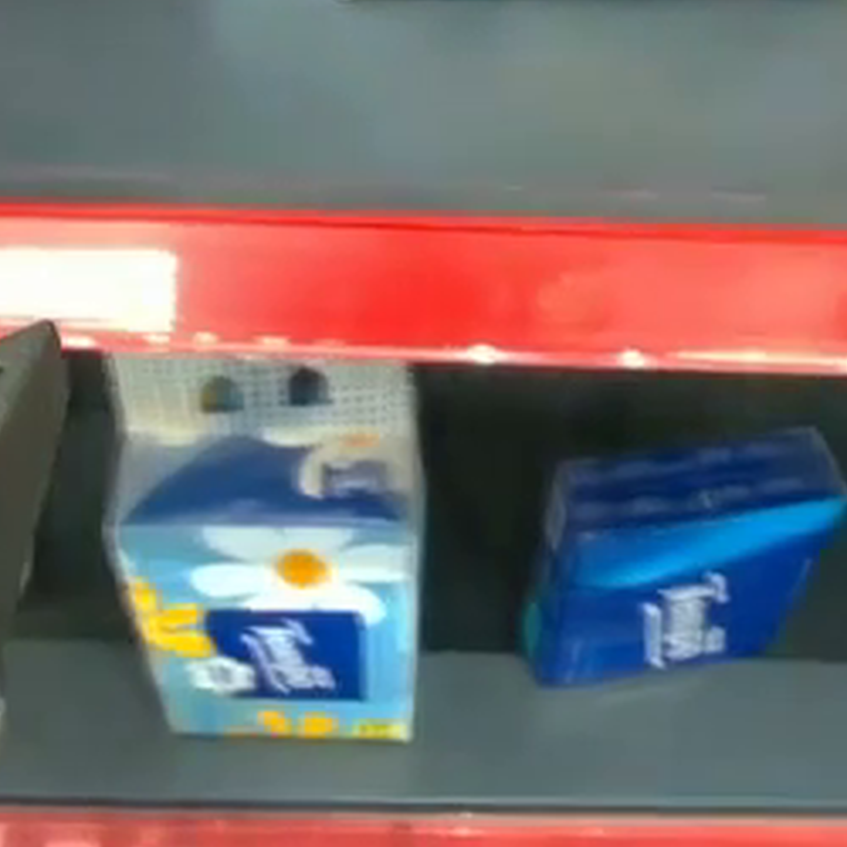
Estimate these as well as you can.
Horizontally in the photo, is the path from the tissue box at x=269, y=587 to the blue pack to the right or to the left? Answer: right
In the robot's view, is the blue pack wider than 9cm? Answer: Yes.
